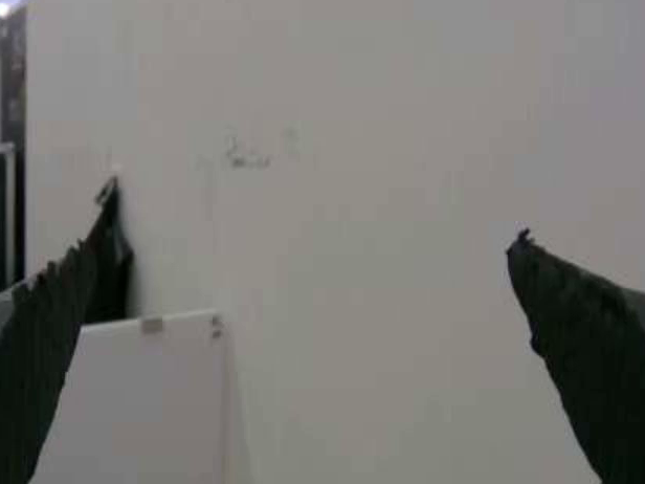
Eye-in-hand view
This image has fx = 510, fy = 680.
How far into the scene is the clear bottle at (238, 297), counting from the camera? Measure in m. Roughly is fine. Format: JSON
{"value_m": null}
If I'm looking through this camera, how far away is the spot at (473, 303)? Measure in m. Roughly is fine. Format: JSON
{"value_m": 0.73}
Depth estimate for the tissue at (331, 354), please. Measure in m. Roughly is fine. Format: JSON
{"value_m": null}
